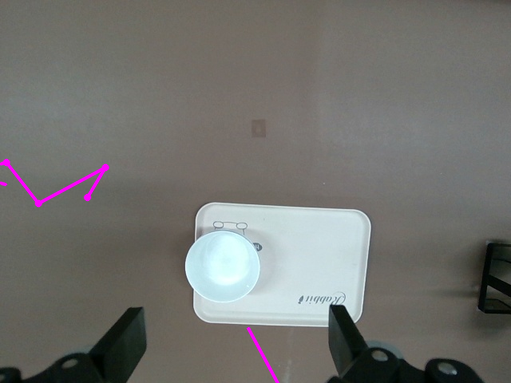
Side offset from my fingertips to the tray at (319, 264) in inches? 4.7 inches right
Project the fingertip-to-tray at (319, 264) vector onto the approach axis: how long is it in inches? about 15.1 inches
